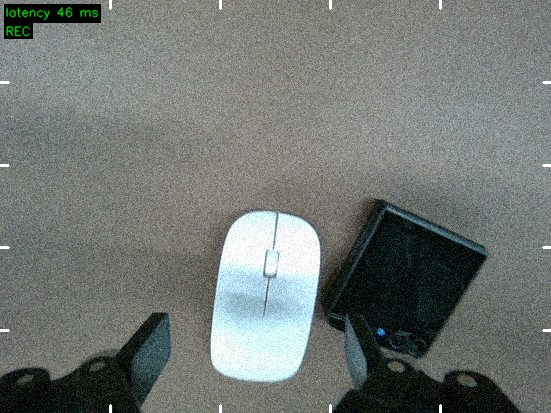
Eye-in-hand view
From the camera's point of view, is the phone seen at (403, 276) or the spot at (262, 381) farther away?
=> spot at (262, 381)
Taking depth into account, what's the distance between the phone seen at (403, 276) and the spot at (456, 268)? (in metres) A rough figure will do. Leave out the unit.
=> 0.03
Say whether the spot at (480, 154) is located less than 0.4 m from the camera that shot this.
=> yes
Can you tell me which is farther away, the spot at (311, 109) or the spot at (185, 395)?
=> spot at (185, 395)
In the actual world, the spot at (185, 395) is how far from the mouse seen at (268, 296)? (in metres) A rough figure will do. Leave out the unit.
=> 0.11
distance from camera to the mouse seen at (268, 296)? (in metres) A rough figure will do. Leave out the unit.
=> 0.18
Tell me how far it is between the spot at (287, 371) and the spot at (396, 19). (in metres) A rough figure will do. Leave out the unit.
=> 0.21
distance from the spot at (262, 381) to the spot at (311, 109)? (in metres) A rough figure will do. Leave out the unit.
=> 0.18
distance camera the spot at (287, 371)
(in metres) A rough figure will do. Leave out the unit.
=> 0.20
